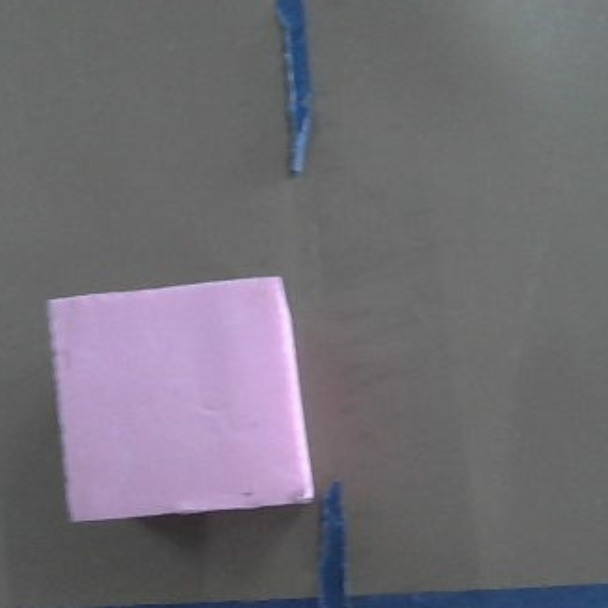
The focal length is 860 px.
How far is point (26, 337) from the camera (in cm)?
29.0
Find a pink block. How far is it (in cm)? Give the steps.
Position in the image: (179, 391)
Edge pixels: (58, 412), (299, 388)
Apparent span = sqrt((299 - 58)**2 + (412 - 388)**2) = 242 px
Real span ~ 6.3 cm
Depth = focal length * real span / apparent span = 860 * 6.3 / 242 = 22.4 cm
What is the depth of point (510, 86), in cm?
29.2
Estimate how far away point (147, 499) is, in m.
0.223
